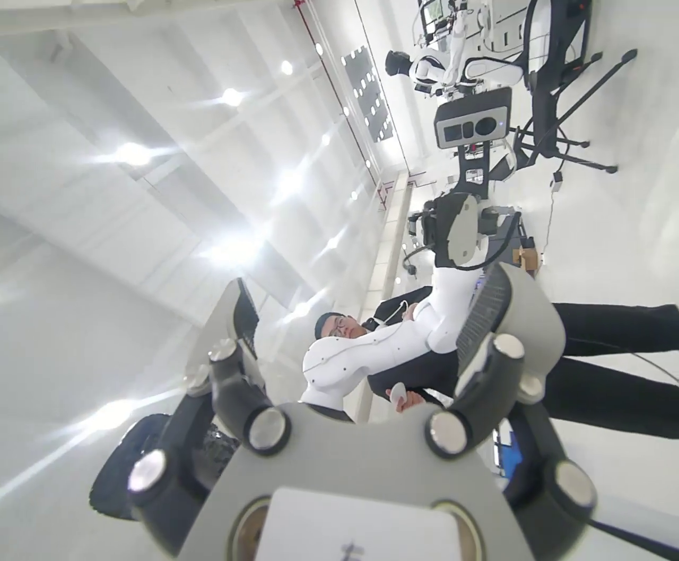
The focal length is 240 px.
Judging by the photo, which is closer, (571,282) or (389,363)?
(389,363)

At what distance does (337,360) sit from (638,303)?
2.168 m

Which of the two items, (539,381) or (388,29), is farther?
(388,29)

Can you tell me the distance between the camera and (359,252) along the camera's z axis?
6.930 m

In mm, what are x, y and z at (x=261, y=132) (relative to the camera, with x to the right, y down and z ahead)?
(-1941, -2555, 4642)

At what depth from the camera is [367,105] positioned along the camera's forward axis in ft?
22.648

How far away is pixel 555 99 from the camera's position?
1.771m

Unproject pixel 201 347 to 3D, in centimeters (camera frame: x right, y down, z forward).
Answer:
(-5.6, 3.0, 8.3)

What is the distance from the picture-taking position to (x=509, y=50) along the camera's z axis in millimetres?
2188

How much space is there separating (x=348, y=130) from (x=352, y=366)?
7761 millimetres

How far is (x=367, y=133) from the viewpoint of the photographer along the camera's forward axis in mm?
7390

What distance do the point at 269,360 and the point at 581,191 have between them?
5.104 m

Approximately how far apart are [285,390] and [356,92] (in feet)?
25.630

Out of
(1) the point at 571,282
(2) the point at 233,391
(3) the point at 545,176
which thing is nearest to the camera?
(2) the point at 233,391

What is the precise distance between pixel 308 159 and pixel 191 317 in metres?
4.087

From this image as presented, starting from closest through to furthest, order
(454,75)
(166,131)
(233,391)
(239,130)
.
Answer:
(233,391), (454,75), (166,131), (239,130)

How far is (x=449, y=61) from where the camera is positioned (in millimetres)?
2012

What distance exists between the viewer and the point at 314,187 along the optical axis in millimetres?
5682

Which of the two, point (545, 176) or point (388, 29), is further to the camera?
point (388, 29)

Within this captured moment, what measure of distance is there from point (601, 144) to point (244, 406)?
2.652 meters

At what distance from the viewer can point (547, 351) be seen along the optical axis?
7.5cm

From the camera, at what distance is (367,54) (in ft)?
20.021

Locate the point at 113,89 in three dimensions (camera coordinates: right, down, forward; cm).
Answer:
(-323.7, -227.2, 309.9)
